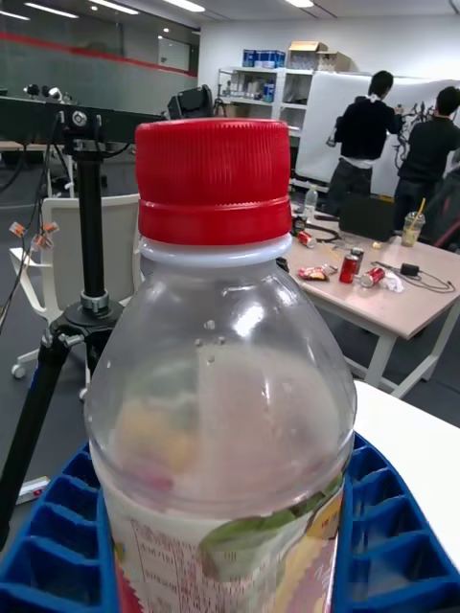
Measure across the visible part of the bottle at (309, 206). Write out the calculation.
Actual size ~ 18.8 cm
Endpoints: (307, 218), (314, 185)
Size in pixels = sqrt((314 - 307)**2 + (218 - 185)**2) = 34 px
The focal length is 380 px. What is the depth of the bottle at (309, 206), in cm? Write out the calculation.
Distance = focal length * actual size / size in pixels = 380 * 18.8 / 34 = 210.1 cm
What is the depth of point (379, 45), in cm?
565.7
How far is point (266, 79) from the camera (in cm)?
648.3
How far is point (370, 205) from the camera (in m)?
1.916
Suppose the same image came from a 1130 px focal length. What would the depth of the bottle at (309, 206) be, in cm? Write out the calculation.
Distance = focal length * actual size / size in pixels = 1130 * 18.8 / 34 = 624.8 cm
